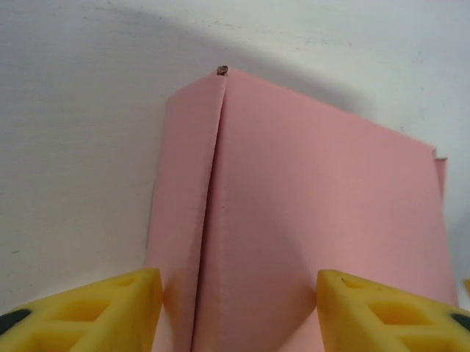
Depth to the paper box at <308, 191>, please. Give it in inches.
4.0 inches.
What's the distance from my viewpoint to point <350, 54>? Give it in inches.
7.5 inches.
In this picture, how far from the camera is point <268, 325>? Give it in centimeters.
8.3 centimeters.
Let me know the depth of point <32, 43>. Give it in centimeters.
9.0 centimeters.
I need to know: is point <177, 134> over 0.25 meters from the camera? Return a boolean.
False
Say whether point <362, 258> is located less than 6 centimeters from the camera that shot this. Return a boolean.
False
